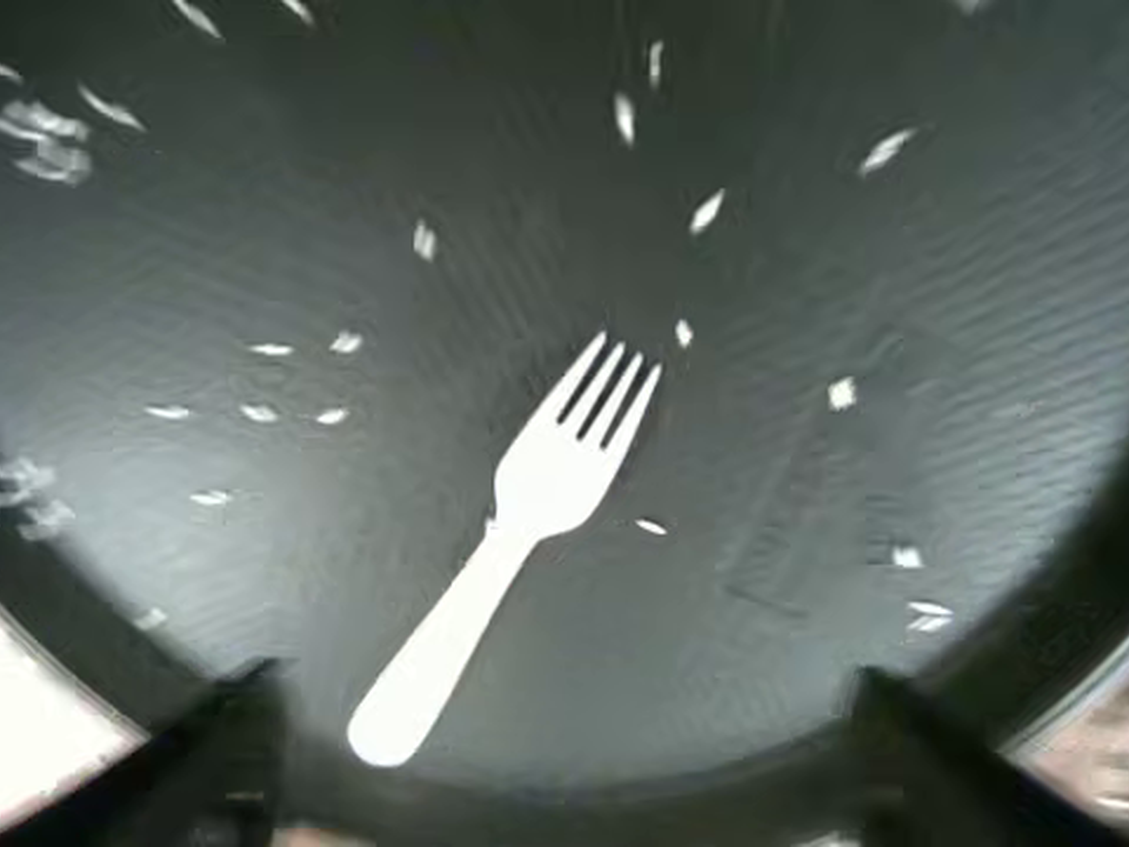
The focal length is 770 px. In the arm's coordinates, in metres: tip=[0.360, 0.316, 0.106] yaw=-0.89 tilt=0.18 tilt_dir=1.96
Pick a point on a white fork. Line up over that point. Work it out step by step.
White fork: at (560, 459)
Spot straight below the gripper: (635, 403)
Offset right in the picture ≈ -0.019 m
Offset up in the picture ≈ -0.018 m
Picture right, in the arm's axes = (cos(yaw), sin(yaw)) = (cos(-0.89), sin(-0.89)) = (0.629, -0.777)
Picture up, in the arm's axes = (-sin(yaw), cos(yaw)) = (0.777, 0.629)
Move = offset right × picture right + offset up × picture up = -0.019 × (0.629, -0.777) + (-0.018) × (0.777, 0.629) = (-0.026, 0.003) m
Target = tip + move = (0.360, 0.316) + (-0.026, 0.003) = (0.334, 0.319) m
Distance to move = √((-0.026)² + 0.003²) = 0.026 m
Lined up to begin with (within 0.02 m)? 0.026 ≥ 0.02, so no
